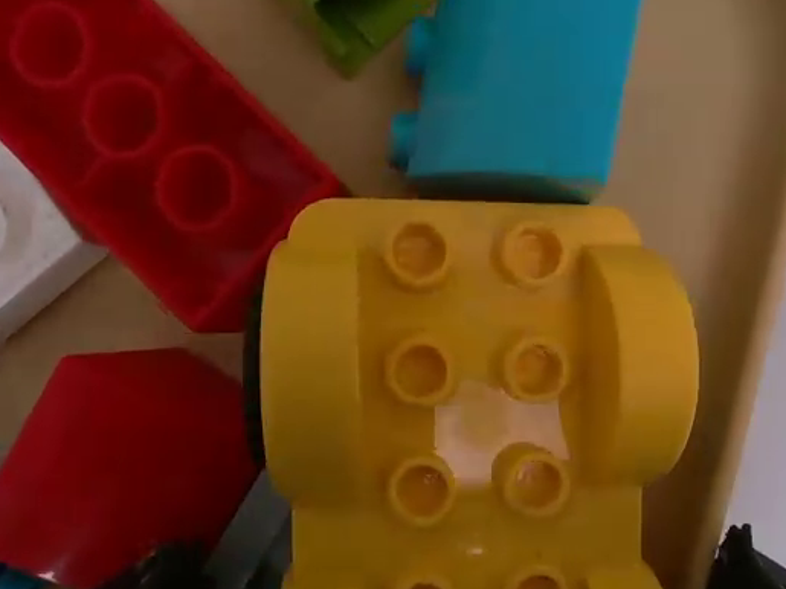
Q: What width must the gripper clear to close on the short red block at pixel (124,461)? In mm, please. Number only.
A: 33
Q: What depth would a depth sensor at the camera report for the light-blue block at pixel (527,86)? In mm, please. Number only.
A: 80
